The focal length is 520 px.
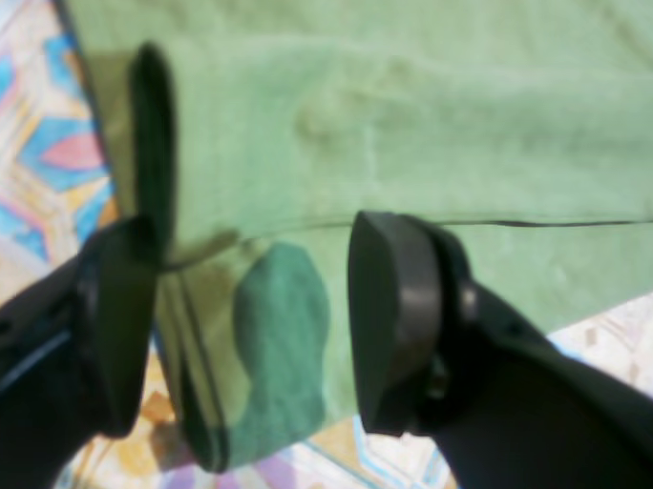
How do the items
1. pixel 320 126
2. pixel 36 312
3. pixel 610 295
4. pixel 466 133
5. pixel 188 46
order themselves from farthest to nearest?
pixel 610 295, pixel 466 133, pixel 320 126, pixel 188 46, pixel 36 312

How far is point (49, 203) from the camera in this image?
0.115 metres

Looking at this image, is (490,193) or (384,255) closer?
(384,255)

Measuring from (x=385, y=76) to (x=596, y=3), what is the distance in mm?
119

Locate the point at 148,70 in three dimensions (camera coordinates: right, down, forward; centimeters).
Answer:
(-4.1, -4.0, 11.9)

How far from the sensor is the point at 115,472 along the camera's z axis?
0.122 metres

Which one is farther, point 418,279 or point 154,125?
point 154,125

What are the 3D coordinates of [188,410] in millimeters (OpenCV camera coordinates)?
(-35, 43, 127)

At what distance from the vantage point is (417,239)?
0.093m

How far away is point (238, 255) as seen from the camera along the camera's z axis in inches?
5.29

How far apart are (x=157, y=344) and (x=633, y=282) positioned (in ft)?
0.620

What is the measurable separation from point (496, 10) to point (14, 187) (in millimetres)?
164

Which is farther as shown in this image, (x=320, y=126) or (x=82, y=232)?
(x=320, y=126)

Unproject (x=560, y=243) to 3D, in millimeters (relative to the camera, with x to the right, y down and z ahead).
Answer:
(85, 0, 201)

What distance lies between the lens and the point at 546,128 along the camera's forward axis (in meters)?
0.187

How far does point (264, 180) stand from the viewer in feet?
0.442

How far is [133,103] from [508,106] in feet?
0.380

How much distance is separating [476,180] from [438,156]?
0.018 meters

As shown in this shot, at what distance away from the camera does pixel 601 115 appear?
19.7cm

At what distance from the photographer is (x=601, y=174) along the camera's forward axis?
0.207 metres

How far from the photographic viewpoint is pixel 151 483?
0.413 ft

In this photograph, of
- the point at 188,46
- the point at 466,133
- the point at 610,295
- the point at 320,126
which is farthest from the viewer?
the point at 610,295

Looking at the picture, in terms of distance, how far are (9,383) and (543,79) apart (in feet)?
0.587
